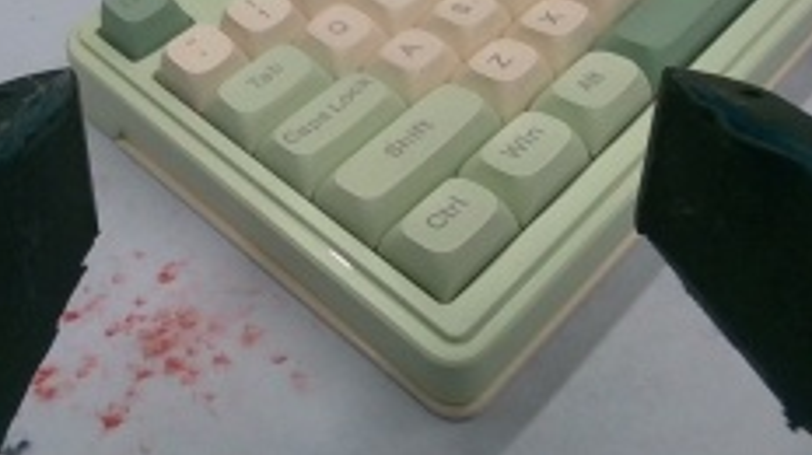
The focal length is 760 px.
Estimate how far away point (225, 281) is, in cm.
17.8
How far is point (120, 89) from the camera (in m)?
0.189
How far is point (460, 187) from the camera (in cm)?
14.9
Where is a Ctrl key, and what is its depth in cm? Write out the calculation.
Position in the image: (446, 243)
Endpoints: (411, 276), (492, 194)
Size in the image = sqrt((492 - 411)**2 + (276 - 194)**2) = 115 px
True size ~ 2.2 cm
Depth = focal length * true size / size in the image = 760 * 2.2 / 115 = 14.5 cm
